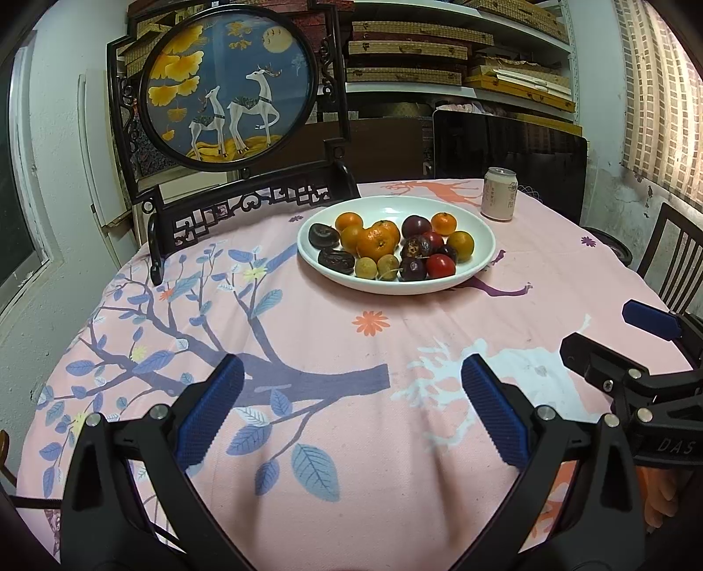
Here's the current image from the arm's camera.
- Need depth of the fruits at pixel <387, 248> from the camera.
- 30.2 cm
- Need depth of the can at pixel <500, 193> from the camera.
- 40.8 cm
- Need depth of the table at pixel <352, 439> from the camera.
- 16.1 cm
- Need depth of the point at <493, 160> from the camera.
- 103.5 cm
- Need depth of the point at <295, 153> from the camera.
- 109.3 cm
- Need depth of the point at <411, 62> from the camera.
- 92.4 cm
